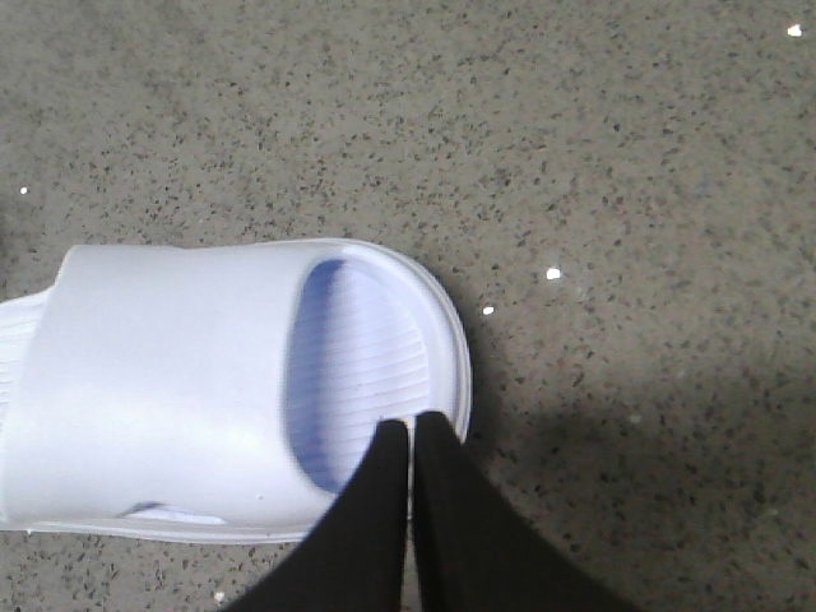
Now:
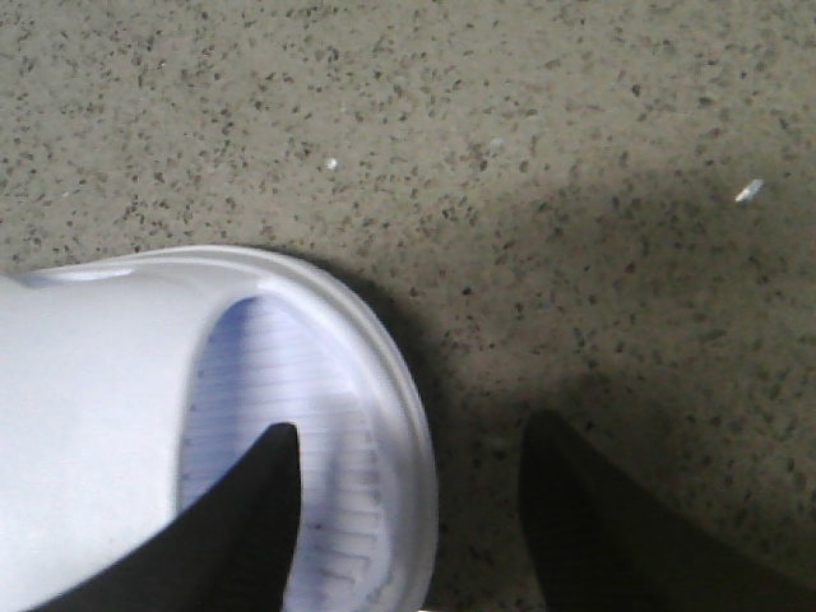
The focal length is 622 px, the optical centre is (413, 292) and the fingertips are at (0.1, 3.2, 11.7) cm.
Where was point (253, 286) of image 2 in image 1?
[339, 250]
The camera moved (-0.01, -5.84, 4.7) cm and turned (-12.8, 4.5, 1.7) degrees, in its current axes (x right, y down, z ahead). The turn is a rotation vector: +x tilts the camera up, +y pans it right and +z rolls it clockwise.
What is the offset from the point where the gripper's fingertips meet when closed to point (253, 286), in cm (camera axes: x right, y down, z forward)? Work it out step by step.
In image 1: (339, 250)
Lens distortion: small
With the camera's turn undone = (339, 250) rotated by (12.8, -4.5, -1.7) degrees = (281, 107)
Disparity in y = 107 - 286 = -179 px
Pixels from centre = 107 - 292 = -185 px
Depth = (focal length * move down - pixels from centre * move ahead) / disparity = (622 * (-5.84) - (-185) * 4.7) / (-179) = (-3632.48 - (-869.5)) / (-179) = -2762.98 / (-179) = 15.4 cm
Right of the camera = (x - centre x) * depth / focal length = (253 - 413) * 15.4 / 622 = -4.0 cm
Down from the camera = (y - centre y) * depth / focal length = (286 - 292) * 15.4 / 622 = -0.1 cm
From the fingertips = (right, down, depth) - fingertips = (-4.0, -0.1, 15.4) - (0.1, 3.2, 11.7) = (-4.1, -3.3, 3.7) cm
Is that point where the fingertips would close? no
